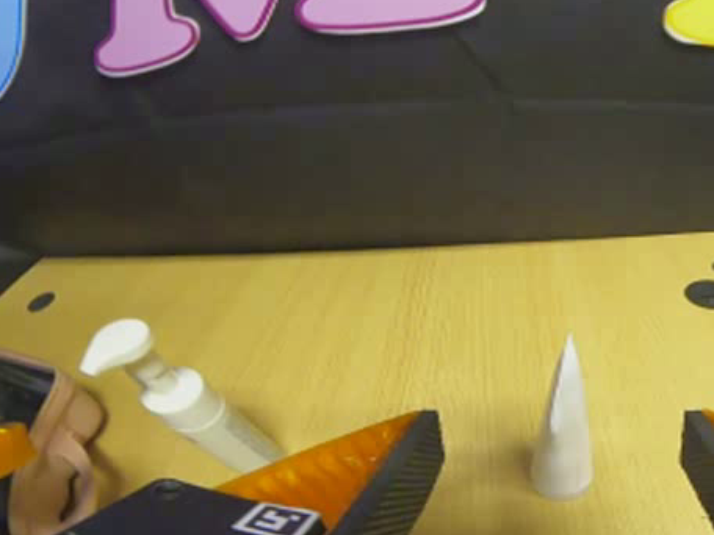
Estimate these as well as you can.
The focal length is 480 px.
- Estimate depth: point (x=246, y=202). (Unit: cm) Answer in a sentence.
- The camera is separated from point (x=246, y=202) by 59.6 centimetres.
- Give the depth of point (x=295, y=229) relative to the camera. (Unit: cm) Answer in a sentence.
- Along the camera's viewing axis, point (x=295, y=229) is 62.3 centimetres out.
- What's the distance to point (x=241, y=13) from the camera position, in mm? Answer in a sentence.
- Point (x=241, y=13) lies at roughly 397 millimetres from the camera.
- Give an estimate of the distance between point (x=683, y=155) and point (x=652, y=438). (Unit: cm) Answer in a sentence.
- A string stretched from point (x=683, y=155) to point (x=652, y=438) would measure 36.1 centimetres.
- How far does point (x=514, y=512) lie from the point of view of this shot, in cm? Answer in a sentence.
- Measured from the camera, point (x=514, y=512) is 28.8 centimetres away.
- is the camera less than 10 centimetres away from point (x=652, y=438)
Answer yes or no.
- No
